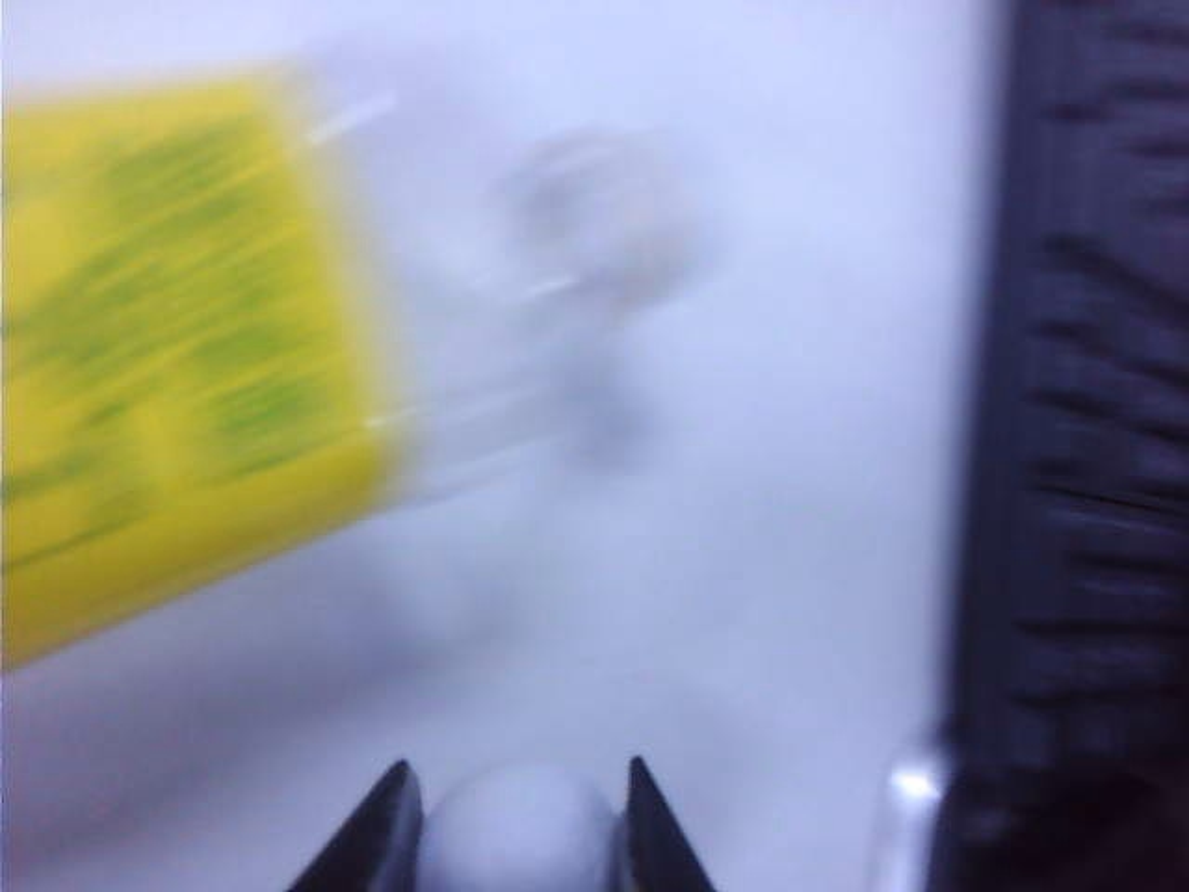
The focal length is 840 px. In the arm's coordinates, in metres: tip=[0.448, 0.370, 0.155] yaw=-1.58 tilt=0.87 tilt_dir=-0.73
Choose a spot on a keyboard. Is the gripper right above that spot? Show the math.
Keyboard: pixel (1087, 467)
Spot straight below the gripper: (324, 669)
Gap right in the image: about 0.200 m
Gap up in the image: about 0.043 m
Image right, in the arm's axes = (cos(yaw), sin(yaw)) = (cos(-1.58), sin(-1.58)) = (-0.009, -1.000)
Image up, in the arm's axes = (-sin(yaw), cos(yaw)) = (1.000, -0.009)
Move = gap right * image right + gap up * image up = 0.200 * (-0.009, -1.000) + 0.043 * (1.000, -0.009) = (0.041, -0.200) m
Target = tip + move = (0.448, 0.370) + (0.041, -0.200) = (0.489, 0.170) m
Distance to move = sqrt(0.041^2 + (-0.200)^2) = 0.204 m
Lined up (within 0.02 m)? 0.204 >= 0.02, so no
